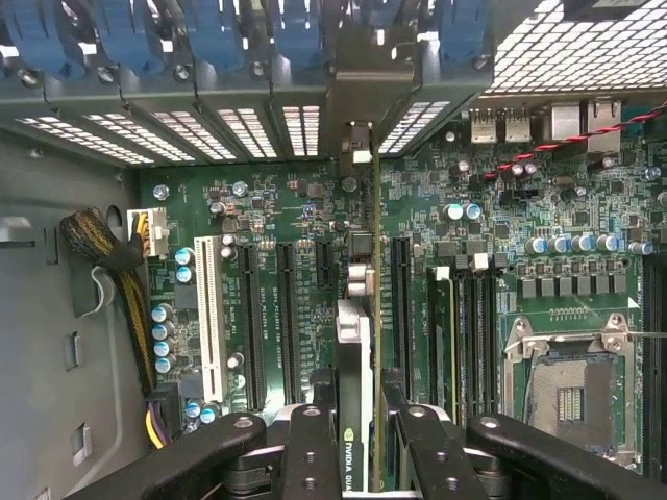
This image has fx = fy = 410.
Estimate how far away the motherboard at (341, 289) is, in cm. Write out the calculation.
Real size ≈ 27.8 cm
Edge pixels: (149, 283), (646, 299)
Apparent size = sqrt((646 - 149)^2 + (299 - 283)^2) = 497 px
Distance from the camera = focal length * real size / apparent size = 410 * 27.8 / 497 = 22.9 cm
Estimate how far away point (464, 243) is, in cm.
22.5
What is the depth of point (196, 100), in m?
0.116
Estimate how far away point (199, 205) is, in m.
0.219
